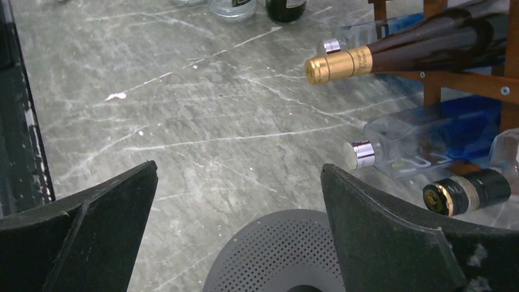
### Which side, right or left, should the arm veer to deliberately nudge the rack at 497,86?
right

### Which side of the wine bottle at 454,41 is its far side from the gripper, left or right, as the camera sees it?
right

